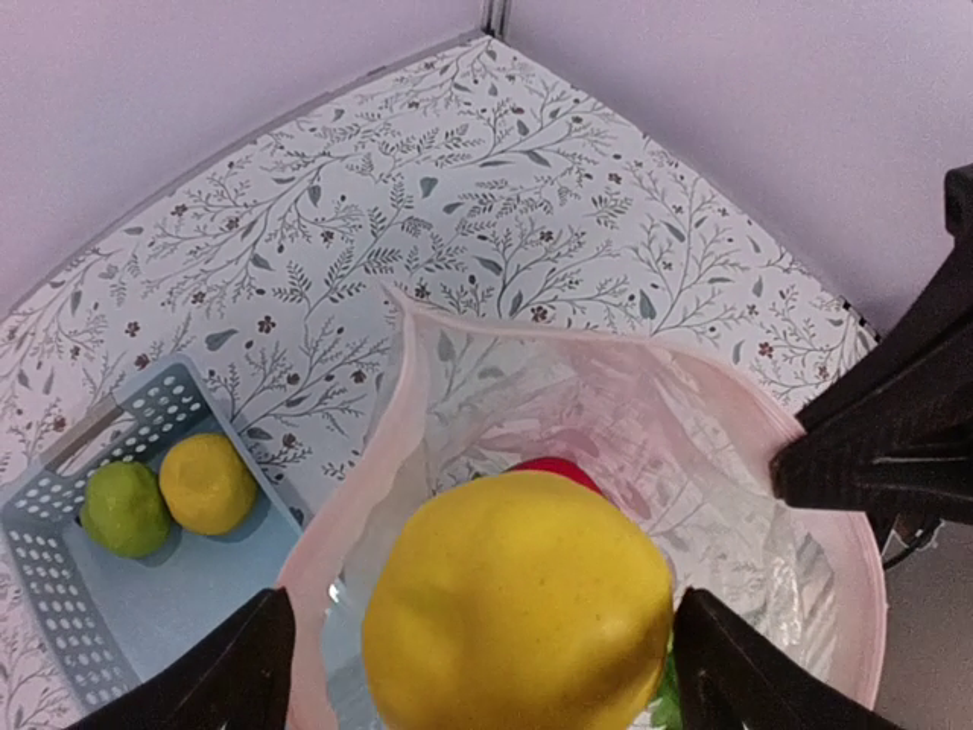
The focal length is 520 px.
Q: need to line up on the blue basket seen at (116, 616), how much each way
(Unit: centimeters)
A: 29.3 centimeters to the left and 23.2 centimeters down
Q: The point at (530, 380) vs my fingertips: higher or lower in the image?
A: higher
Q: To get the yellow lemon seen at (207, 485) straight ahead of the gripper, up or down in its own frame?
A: down
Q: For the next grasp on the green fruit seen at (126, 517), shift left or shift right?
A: left
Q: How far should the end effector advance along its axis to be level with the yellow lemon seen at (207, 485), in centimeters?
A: roughly 18.2 centimeters
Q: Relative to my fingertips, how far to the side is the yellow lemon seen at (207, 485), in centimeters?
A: 18.8 centimeters to the left
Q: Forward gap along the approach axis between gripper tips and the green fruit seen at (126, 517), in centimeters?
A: roughly 15.3 centimeters
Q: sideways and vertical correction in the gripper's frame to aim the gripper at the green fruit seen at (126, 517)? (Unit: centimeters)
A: 24.8 centimeters to the left and 13.9 centimeters down
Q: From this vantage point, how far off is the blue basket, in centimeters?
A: roughly 30.8 centimeters
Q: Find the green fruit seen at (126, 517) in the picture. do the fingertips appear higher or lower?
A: lower
